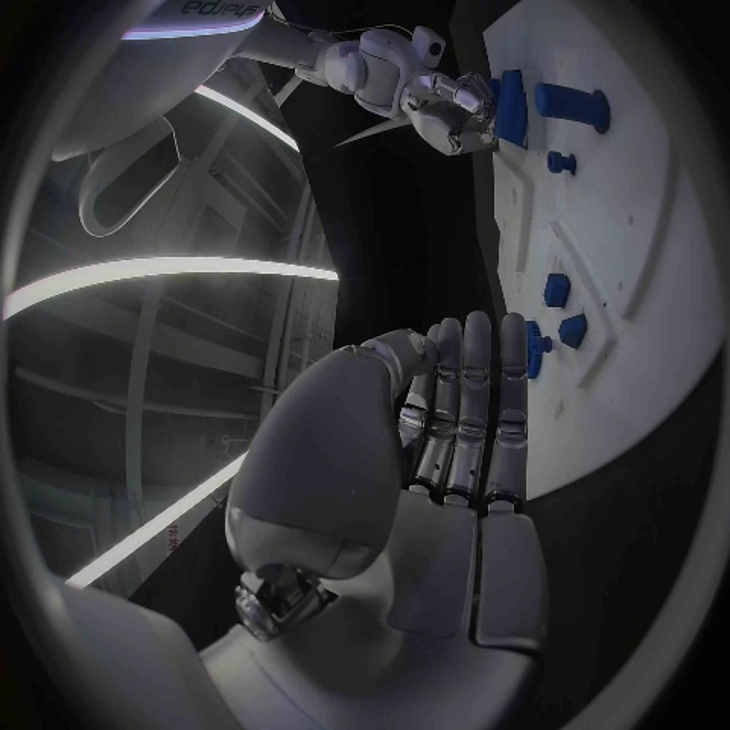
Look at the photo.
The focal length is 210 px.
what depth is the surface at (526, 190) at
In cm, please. 15.3 cm
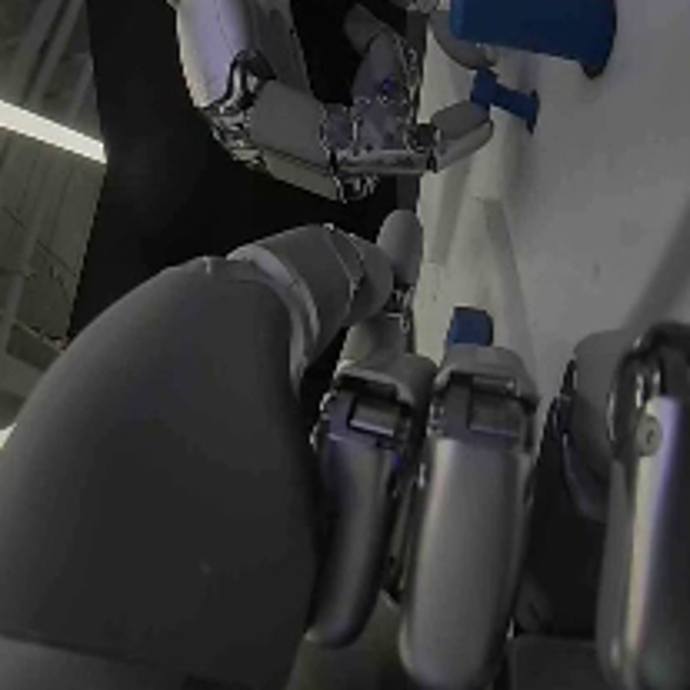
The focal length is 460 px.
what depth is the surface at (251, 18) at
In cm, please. 15.9 cm
